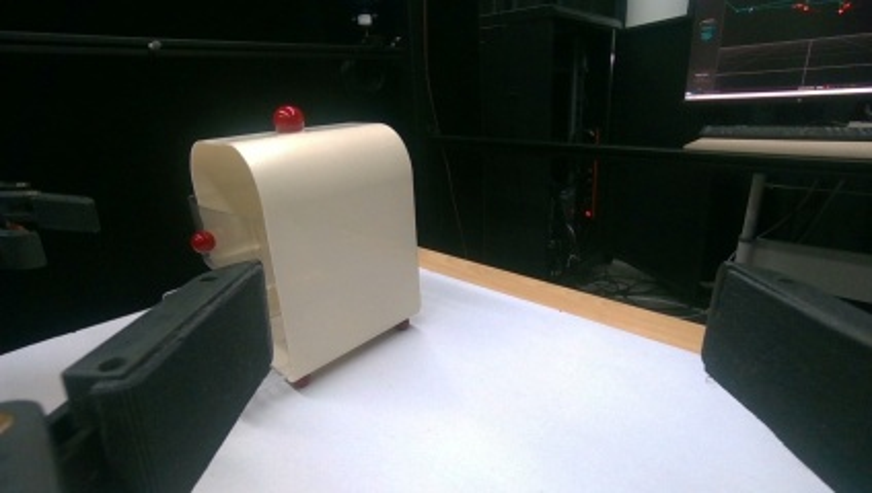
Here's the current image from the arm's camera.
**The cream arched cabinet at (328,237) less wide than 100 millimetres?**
no

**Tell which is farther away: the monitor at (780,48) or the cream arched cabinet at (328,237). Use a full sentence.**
In this photo, of the monitor at (780,48) and the cream arched cabinet at (328,237), the more distant one is the monitor.

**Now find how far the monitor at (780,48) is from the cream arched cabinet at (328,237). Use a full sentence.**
Between the cream arched cabinet at (328,237) and the monitor at (780,48), the distance is 61.0 inches.

